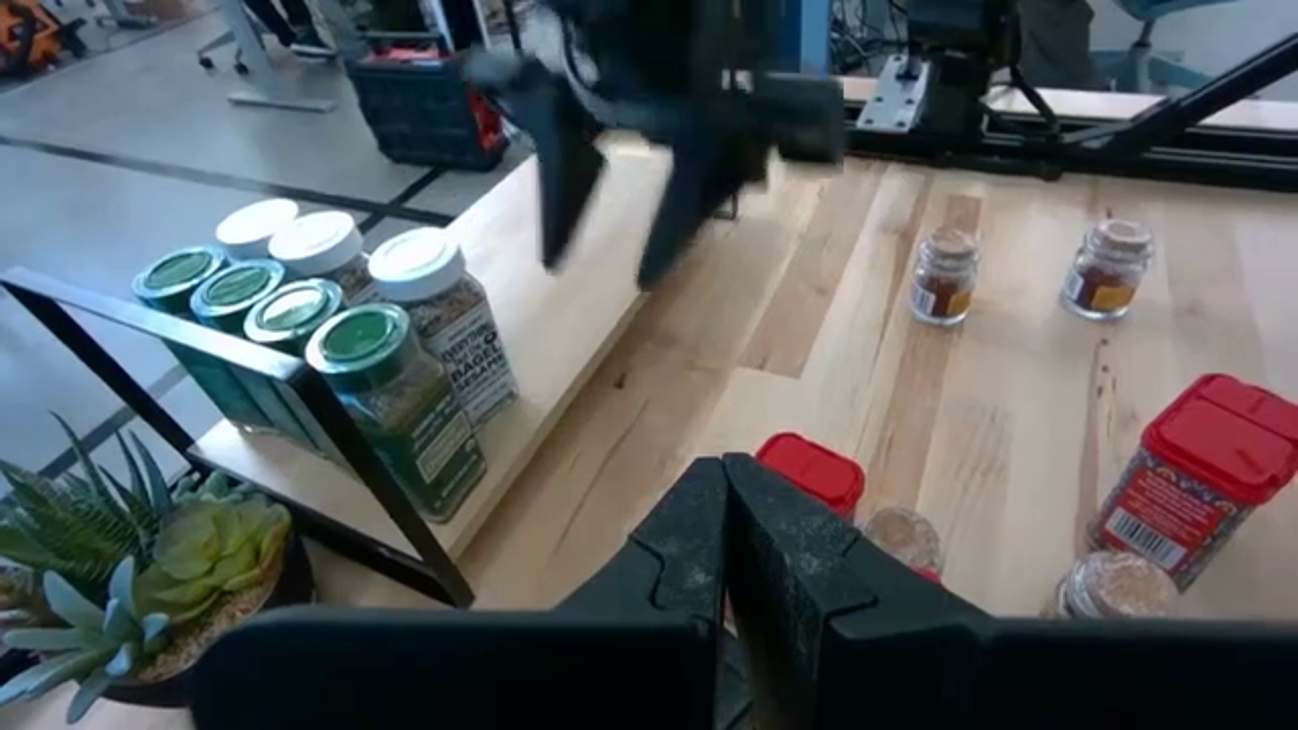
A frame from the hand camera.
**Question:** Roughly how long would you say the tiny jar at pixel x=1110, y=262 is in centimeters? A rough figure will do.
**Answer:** About 7 centimetres

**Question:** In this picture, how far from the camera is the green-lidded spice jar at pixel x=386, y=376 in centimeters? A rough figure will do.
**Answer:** About 28 centimetres

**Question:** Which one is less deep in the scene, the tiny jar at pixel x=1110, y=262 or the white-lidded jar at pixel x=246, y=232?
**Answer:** The white-lidded jar

